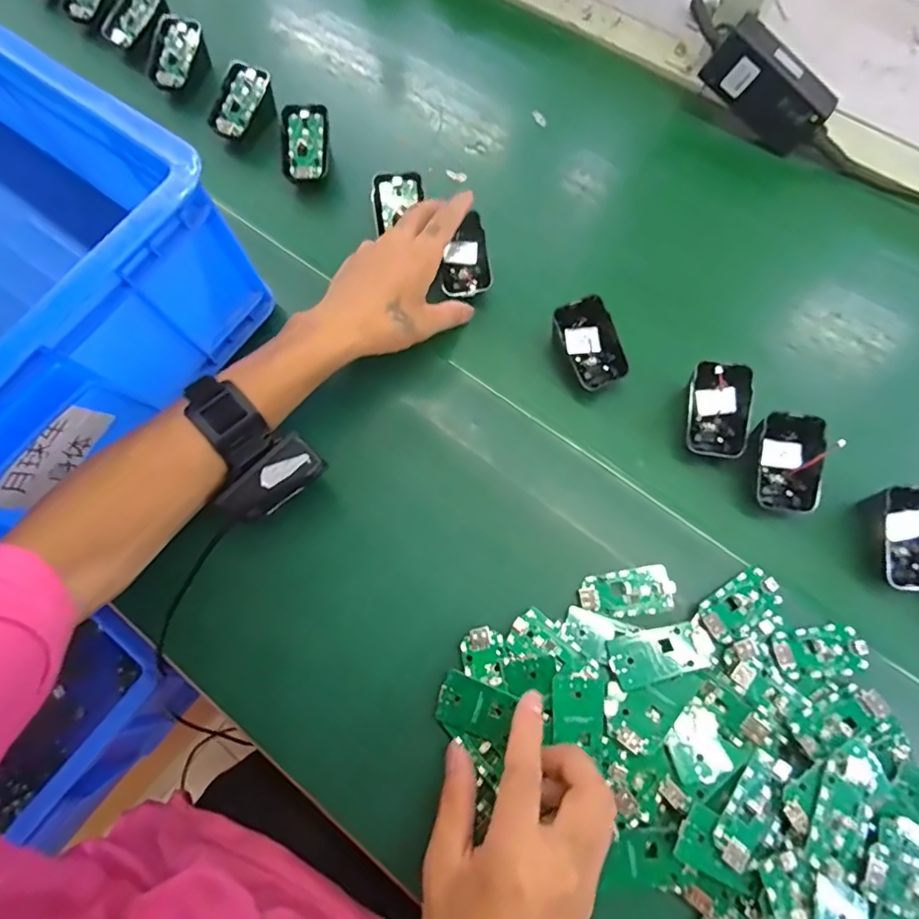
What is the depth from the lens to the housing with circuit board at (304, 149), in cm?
48.6
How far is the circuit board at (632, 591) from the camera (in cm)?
36.9
